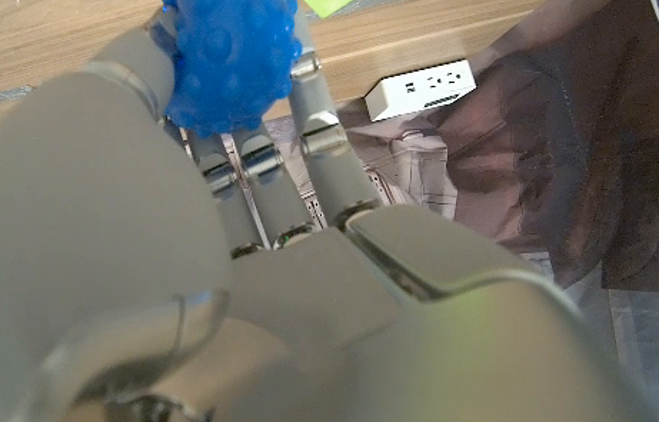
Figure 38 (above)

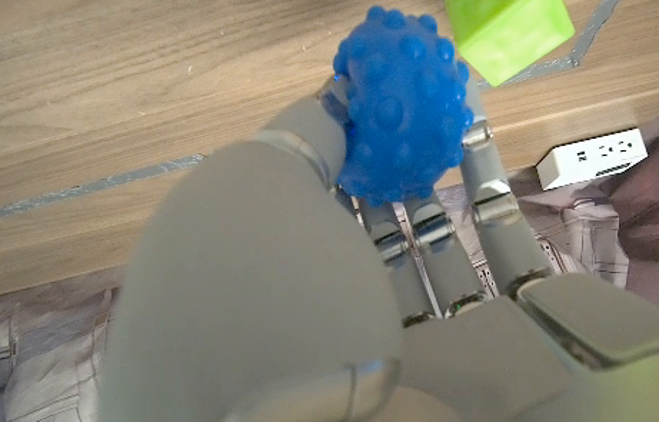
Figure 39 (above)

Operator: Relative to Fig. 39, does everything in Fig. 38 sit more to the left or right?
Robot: Left.
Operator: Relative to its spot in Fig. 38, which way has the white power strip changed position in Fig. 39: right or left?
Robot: Right.
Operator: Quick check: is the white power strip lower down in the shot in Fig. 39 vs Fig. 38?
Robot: Yes.
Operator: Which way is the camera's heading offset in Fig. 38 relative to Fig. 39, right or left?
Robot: Right.
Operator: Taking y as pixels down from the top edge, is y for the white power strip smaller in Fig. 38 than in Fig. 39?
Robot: Yes.
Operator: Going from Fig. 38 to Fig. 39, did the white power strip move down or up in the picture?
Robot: Down.
